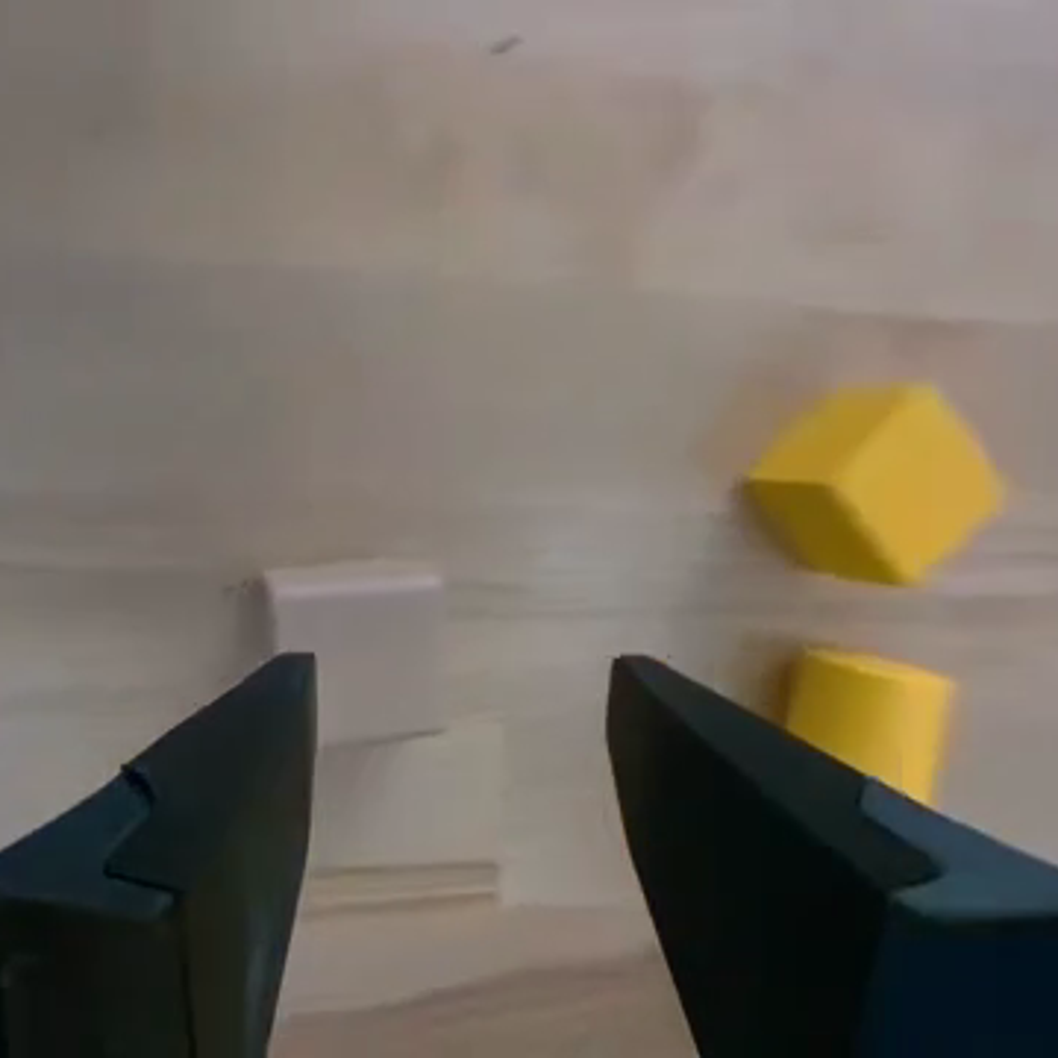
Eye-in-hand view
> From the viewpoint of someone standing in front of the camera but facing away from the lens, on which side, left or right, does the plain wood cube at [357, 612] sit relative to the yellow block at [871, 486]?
Left
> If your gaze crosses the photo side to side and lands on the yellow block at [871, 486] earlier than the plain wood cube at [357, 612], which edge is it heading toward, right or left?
Left
